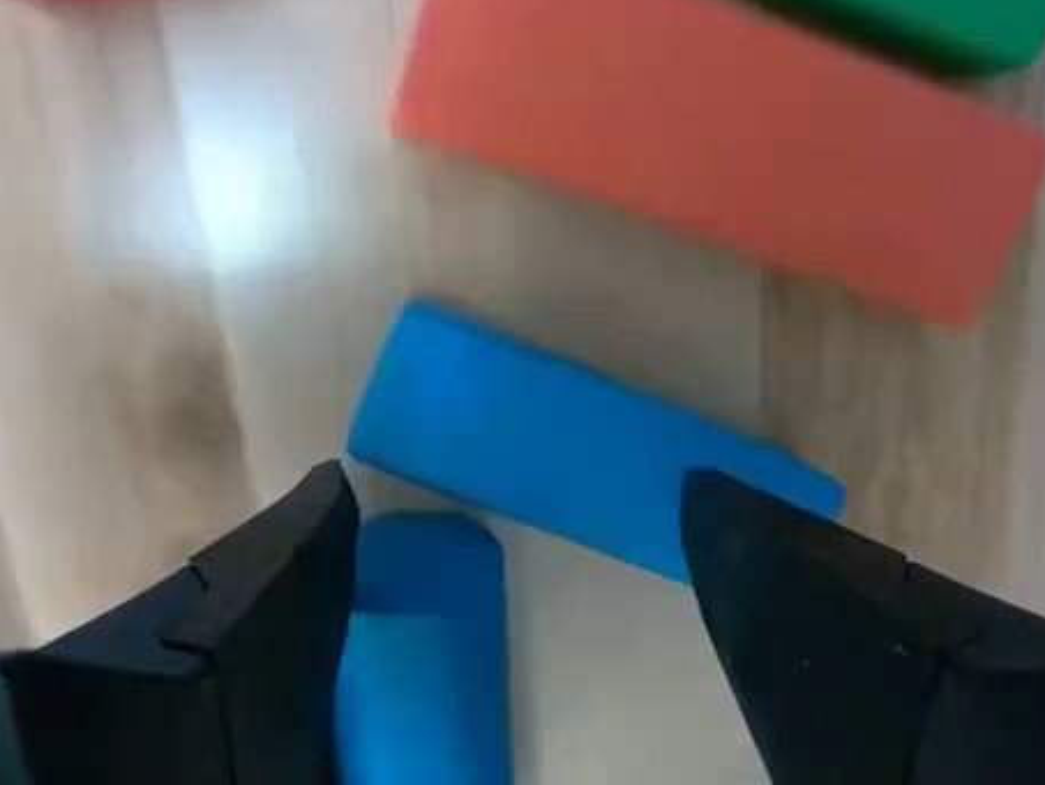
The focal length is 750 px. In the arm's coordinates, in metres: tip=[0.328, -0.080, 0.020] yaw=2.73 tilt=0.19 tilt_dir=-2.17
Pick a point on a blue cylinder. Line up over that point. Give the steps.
Blue cylinder: at (420, 645)
Going straight down, the gripper lands at: (516, 503)
Gap right in the picture ≈ -0.014 m
Gap up in the picture ≈ -0.017 m
Picture right, in the arm's axes = (cos(yaw), sin(yaw)) = (cos(2.73), sin(2.73)) = (-0.916, 0.400)
Picture up, in the arm's axes = (-sin(yaw), cos(yaw)) = (-0.400, -0.916)
Move = gap right · picture right + gap up · picture up = -0.014 · (-0.916, 0.400) + (-0.017) · (-0.400, -0.916) = (0.020, 0.010) m
New position = tip + move = (0.328, -0.080) + (0.020, 0.010) = (0.348, -0.070) m
Length of the move = √(0.020² + 0.010²) = 0.022 m
Lined up to begin with (within 0.02 m)? 0.022 ≥ 0.02, so no
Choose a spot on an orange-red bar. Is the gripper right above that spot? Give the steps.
Orange-red bar: at (716, 125)
Going straight down, the gripper lands at: (516, 503)
Gap right in the picture ≈ 0.025 m
Gap up in the picture ≈ 0.052 m
Picture right, in the arm's axes = (cos(yaw), sin(yaw)) = (cos(2.73), sin(2.73)) = (-0.916, 0.400)
Picture up, in the arm's axes = (-sin(yaw), cos(yaw)) = (-0.400, -0.916)
Move = gap right · picture right + gap up · picture up = 0.025 · (-0.916, 0.400) + 0.052 · (-0.400, -0.916) = (-0.044, -0.038) m
New position = tip + move = (0.328, -0.080) + (-0.044, -0.038) = (0.284, -0.118) m
Length of the move = √((-0.044)² + (-0.038)²) = 0.058 m
Lined up (within 0.02 m)? 0.058 ≥ 0.02, so no
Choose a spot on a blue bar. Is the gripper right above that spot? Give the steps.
Blue bar: at (591, 453)
Going straight down, the gripper lands at: (516, 503)
Gap right in the picture ≈ 0.011 m
Gap up in the picture ≈ 0.007 m
Picture right, in the arm's axes = (cos(yaw), sin(yaw)) = (cos(2.73), sin(2.73)) = (-0.916, 0.400)
Picture up, in the arm's axes = (-sin(yaw), cos(yaw)) = (-0.400, -0.916)
Move = gap right · picture right + gap up · picture up = 0.011 · (-0.916, 0.400) + 0.007 · (-0.400, -0.916) = (-0.013, -0.002) m
New position = tip + move = (0.328, -0.080) + (-0.013, -0.002) = (0.315, -0.082) m
Length of the move = √((-0.013)² + (-0.002)²) = 0.013 m
Lined up (within 0.02 m)? 0.013 < 0.02, so yes
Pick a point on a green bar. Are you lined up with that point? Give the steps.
Green bar: at (880, 1)
Going straight down, the gripper lands at: (516, 503)
Gap right in the picture ≈ 0.046 m
Gap up in the picture ≈ 0.069 m
Picture right, in the arm's axes = (cos(yaw), sin(yaw)) = (cos(2.73), sin(2.73)) = (-0.916, 0.400)
Picture up, in the arm's axes = (-sin(yaw), cos(yaw)) = (-0.400, -0.916)
Move = gap right · picture right + gap up · picture up = 0.046 · (-0.916, 0.400) + 0.069 · (-0.400, -0.916) = (-0.070, -0.045) m
New position = tip + move = (0.328, -0.080) + (-0.070, -0.045) = (0.258, -0.125) m
Length of the move = √((-0.070)² + (-0.045)²) = 0.083 m
Lined up (within 0.02 m)? 0.083 ≥ 0.02, so no
